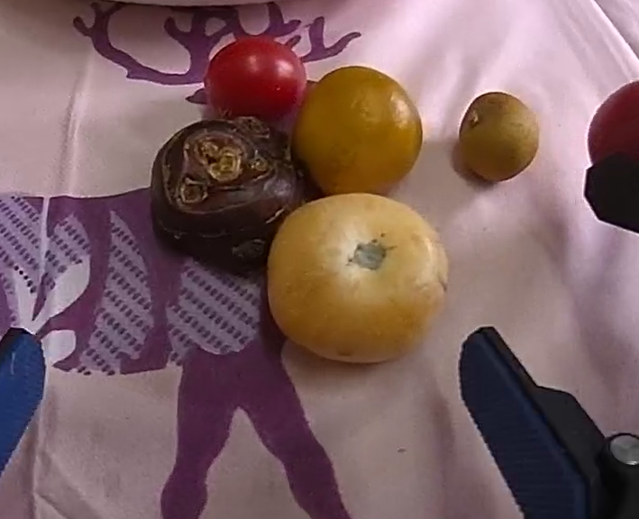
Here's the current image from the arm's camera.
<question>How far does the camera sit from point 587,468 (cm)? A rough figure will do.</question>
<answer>7 centimetres</answer>
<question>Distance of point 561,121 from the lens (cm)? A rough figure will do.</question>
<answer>20 centimetres</answer>
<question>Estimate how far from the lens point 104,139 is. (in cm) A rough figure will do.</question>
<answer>16 centimetres</answer>
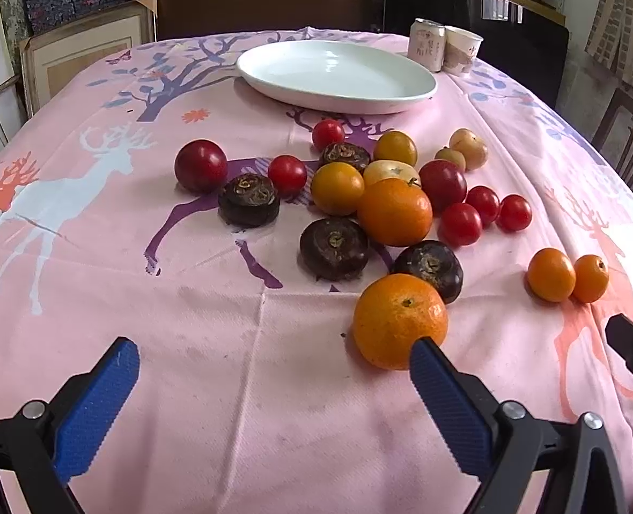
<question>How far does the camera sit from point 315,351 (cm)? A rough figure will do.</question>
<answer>16 centimetres</answer>
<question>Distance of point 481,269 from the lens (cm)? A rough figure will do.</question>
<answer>21 centimetres</answer>
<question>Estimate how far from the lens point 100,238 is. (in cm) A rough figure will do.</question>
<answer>20 centimetres</answer>
